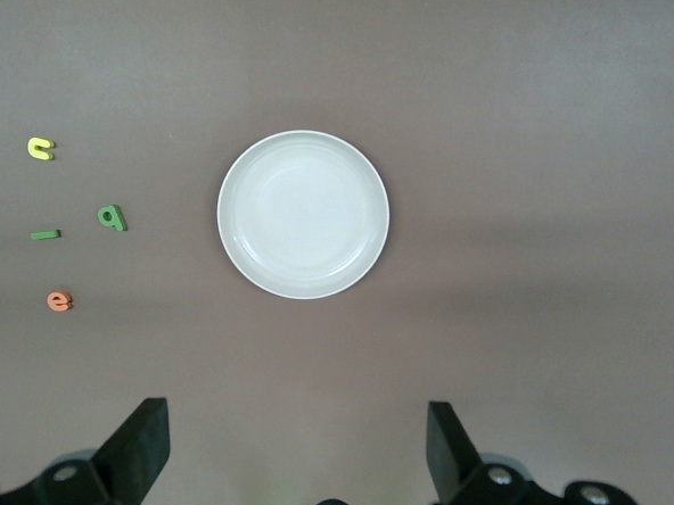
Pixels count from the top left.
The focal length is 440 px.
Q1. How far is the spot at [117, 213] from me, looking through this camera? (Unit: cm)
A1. 52.4 centimetres

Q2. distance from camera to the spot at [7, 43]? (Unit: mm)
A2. 476 millimetres

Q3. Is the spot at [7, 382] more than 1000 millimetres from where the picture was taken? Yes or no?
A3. no

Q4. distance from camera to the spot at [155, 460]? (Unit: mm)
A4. 138 millimetres

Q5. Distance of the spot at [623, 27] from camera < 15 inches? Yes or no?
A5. no

